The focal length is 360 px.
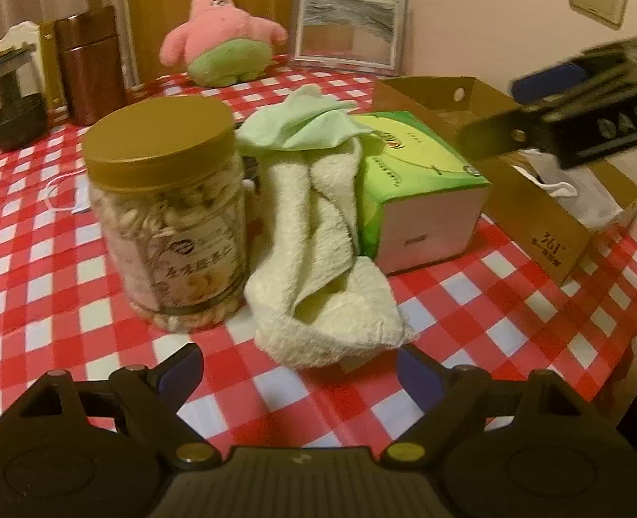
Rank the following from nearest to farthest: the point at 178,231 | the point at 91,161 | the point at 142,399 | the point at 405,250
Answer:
the point at 142,399
the point at 91,161
the point at 178,231
the point at 405,250

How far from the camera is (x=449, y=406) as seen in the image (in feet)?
0.248

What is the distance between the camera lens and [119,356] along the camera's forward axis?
0.216 m

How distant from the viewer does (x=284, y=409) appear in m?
0.204

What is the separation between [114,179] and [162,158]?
28 mm

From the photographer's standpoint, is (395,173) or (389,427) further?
(395,173)

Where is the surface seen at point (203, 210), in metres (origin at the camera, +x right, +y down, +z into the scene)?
(-0.062, -0.026, 0.185)

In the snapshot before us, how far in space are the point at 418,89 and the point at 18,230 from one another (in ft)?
1.809

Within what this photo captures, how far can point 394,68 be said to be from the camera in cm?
60.2

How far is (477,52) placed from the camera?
19.14 inches

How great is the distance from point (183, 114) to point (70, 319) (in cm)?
18.1

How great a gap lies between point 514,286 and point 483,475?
270 millimetres

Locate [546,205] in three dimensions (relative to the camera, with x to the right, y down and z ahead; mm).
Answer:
(201, -47, 269)

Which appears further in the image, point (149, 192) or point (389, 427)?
point (389, 427)

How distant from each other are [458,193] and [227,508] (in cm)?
23.8

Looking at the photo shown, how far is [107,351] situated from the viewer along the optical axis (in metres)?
0.217

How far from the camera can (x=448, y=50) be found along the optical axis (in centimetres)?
54.0

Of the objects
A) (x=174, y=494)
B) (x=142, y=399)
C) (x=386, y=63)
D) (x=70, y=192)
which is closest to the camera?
(x=174, y=494)

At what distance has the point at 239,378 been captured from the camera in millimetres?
216

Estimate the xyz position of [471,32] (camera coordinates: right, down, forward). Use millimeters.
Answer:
(262, -380, 478)

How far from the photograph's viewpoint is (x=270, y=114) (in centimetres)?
23.9

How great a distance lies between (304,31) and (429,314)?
1.930 feet

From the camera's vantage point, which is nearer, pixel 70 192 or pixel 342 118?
pixel 342 118
